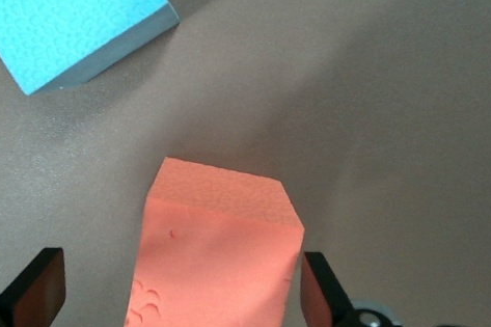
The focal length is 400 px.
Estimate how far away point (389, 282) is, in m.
0.21
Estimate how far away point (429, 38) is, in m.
0.19
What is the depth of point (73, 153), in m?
0.20
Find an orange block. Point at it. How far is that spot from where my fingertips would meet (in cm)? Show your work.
Where the fingertips would meet: pixel (183, 271), depth ≈ 16.4 cm
Orange block: pixel (222, 232), depth ≈ 14.6 cm
Ahead = object depth - fingertip depth = 14.6 - 16.4 = -1.8 cm
Right of the fingertips ≈ 1.5 cm
Down from the fingertips ≈ -2.1 cm
Distance = √(ahead² + right² + down²) = √((-1.8)² + 1.5² + (-2.1)²) = 3.1 cm
